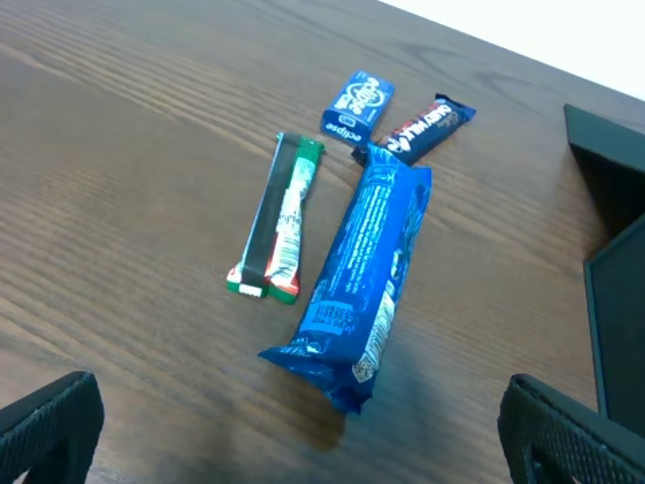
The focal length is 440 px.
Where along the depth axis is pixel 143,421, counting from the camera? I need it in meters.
It's about 0.189 meters away.

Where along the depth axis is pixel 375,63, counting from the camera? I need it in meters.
It's about 0.444 meters away.

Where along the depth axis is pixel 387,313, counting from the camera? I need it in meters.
It's about 0.213 meters away.

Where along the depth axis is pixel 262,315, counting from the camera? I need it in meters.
It's about 0.236 meters away.

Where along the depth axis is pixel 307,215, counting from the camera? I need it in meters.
It's about 0.288 meters away.

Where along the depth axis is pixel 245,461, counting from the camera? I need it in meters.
It's about 0.190 meters away.

